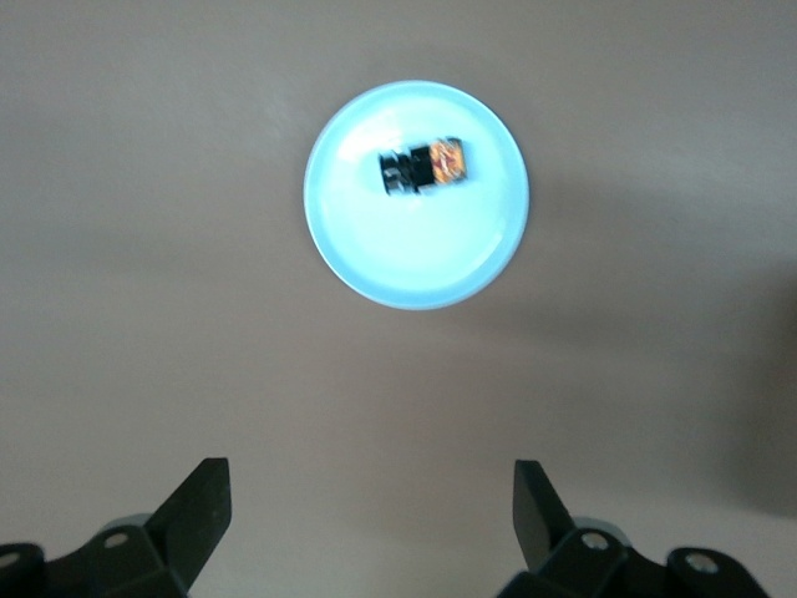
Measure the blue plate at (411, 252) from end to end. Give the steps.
True span ≈ 18.6 cm
Edge pixels: (416, 81), (416, 308)
Apparent span = 308 − 81 = 227 px
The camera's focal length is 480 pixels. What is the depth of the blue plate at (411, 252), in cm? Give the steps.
Depth = focal length × true span ÷ apparent span = 480 × 18.6 ÷ 227 = 39.3 cm
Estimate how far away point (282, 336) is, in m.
0.464
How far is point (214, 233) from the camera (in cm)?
44.0
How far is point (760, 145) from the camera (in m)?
0.385
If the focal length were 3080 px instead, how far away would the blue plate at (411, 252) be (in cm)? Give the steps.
Depth = focal length × true span ÷ apparent span = 3080 × 18.6 ÷ 227 = 252.4 cm
